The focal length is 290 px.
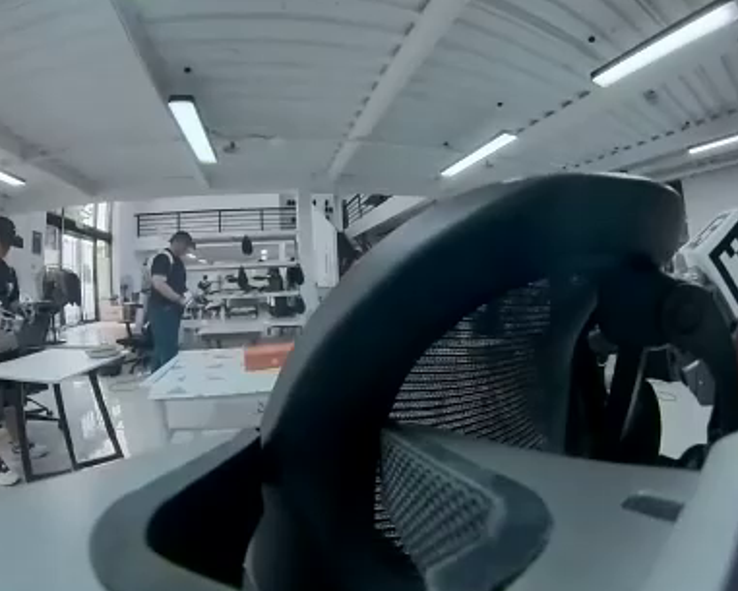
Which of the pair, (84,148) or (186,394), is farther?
(84,148)

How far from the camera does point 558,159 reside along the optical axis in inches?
159.97

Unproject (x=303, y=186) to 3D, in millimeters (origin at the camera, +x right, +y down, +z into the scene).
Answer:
(-984, -1683, 4235)

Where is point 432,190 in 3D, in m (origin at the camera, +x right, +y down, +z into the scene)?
(1.141, -1.787, 4.909)

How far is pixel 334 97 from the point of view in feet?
7.833

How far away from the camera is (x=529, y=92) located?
2.389m

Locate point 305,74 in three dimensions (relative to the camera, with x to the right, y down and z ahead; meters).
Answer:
(-0.463, -1.828, 1.995)

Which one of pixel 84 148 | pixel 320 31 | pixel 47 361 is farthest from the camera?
pixel 84 148

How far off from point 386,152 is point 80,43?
3489mm

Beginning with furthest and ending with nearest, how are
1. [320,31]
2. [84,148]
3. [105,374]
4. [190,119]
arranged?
[105,374]
[84,148]
[190,119]
[320,31]

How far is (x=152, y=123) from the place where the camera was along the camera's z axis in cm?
212.5

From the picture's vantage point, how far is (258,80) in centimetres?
195.5

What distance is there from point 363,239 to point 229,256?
333.0 cm

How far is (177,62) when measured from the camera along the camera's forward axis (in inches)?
58.64

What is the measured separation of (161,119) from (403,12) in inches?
93.70

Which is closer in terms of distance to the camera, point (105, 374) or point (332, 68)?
point (332, 68)

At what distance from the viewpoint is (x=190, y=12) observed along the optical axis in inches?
43.77

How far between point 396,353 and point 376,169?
4625 millimetres

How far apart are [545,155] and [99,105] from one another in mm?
5585

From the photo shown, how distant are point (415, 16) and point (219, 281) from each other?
3.701 metres

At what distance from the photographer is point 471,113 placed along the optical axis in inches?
111.09

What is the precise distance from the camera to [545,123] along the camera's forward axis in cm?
294.8

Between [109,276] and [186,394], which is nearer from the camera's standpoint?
[186,394]
